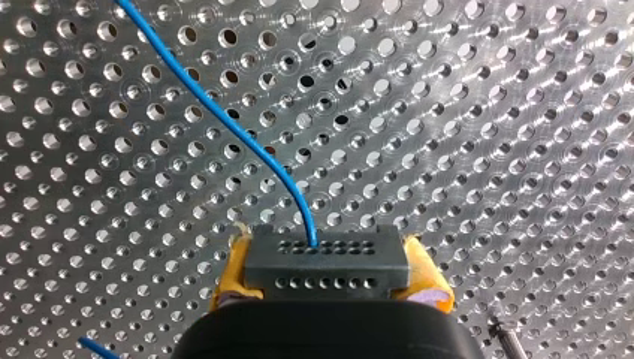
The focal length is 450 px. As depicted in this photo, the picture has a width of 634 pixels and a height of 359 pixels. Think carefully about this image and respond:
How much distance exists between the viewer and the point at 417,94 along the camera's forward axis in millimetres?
237

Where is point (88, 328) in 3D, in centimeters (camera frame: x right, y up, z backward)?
(-15.8, -9.3, -31.0)

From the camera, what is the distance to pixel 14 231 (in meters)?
0.277

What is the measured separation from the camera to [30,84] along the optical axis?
23.8 cm

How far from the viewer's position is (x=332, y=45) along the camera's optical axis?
0.747 feet

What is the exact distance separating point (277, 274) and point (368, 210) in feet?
0.531

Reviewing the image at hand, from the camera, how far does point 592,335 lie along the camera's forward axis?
309 millimetres

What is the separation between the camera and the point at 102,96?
0.240 meters

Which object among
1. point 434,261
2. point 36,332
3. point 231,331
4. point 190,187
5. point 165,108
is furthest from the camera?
point 36,332

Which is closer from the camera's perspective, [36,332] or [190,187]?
[190,187]

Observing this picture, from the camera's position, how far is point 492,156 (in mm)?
252

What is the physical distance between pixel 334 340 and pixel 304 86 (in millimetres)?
179

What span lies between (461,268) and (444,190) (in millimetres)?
57

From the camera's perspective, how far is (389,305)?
0.085 metres

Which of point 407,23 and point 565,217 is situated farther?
point 565,217

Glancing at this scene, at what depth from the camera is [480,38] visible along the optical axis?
0.225 m

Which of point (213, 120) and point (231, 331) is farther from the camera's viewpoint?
point (213, 120)

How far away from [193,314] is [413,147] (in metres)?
0.182

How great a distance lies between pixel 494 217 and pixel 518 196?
1.8 cm

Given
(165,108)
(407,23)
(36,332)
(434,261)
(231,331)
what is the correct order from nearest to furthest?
1. (231,331)
2. (407,23)
3. (165,108)
4. (434,261)
5. (36,332)

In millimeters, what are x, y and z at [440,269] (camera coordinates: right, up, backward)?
(77, -49, -286)

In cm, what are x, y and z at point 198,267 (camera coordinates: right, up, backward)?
(-7.7, -4.8, -28.7)

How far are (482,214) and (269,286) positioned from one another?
0.190 meters
